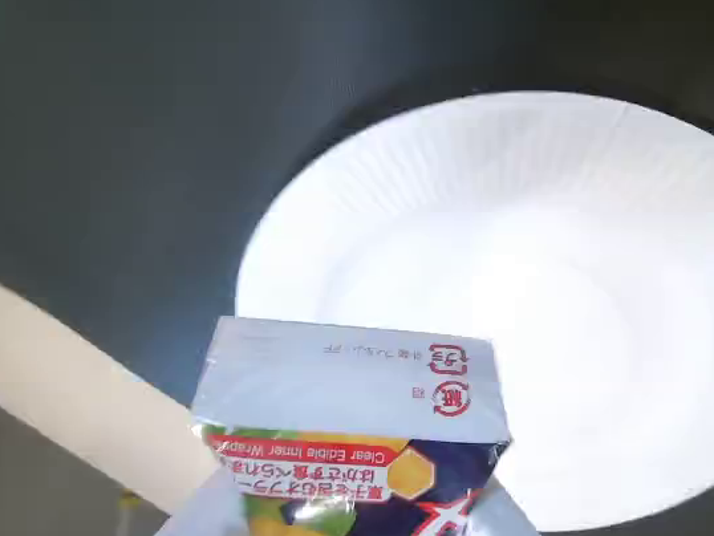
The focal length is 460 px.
white dish in view - Yes
the spot at pixel 422,86 depth estimate - 4 inches
